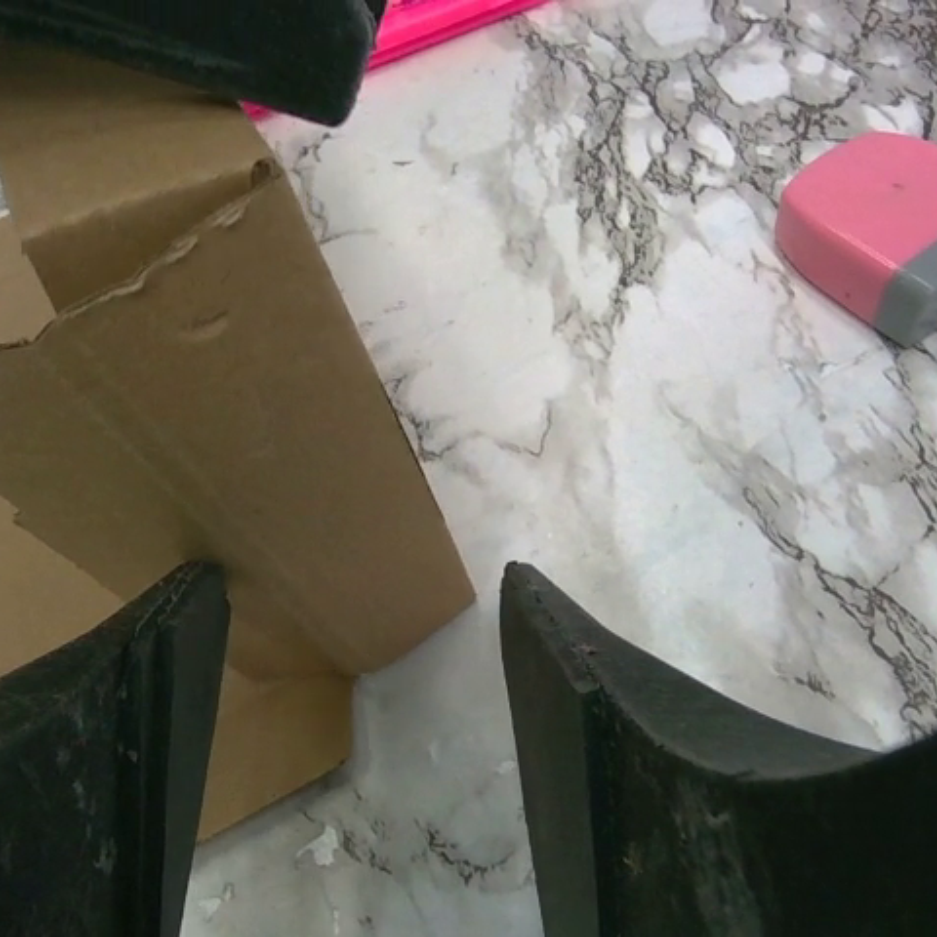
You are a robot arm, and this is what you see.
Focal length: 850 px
[request] The cardboard at (88, 414) would fall on which page of a book spread, left or right, if the image is printed mirrored?
(a) left (b) right
[reply] b
[request] If the camera pans left, will the pink eraser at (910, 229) drift toward the middle of the frame?
(a) yes (b) no
[reply] b
